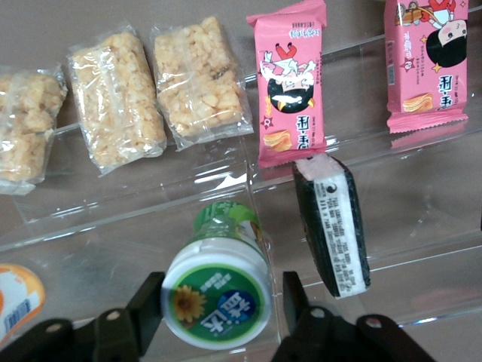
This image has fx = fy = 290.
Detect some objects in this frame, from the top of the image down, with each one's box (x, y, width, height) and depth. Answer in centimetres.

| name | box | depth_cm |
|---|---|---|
| pink snack packet | [246, 0, 80, 168] | 20.6 |
| pink snack packet | [384, 0, 84, 133] | 20.4 |
| clear plastic tray | [0, 17, 482, 345] | 31.6 |
| puffed rice snack | [153, 17, 100, 132] | 23.1 |
| puffed rice snack | [70, 26, 96, 148] | 24.3 |
| puffed rice snack | [0, 68, 67, 127] | 24.9 |
| black wrapped rice roll | [293, 153, 78, 145] | 15.5 |
| white green plastic bottle | [161, 201, 111, 149] | 13.7 |

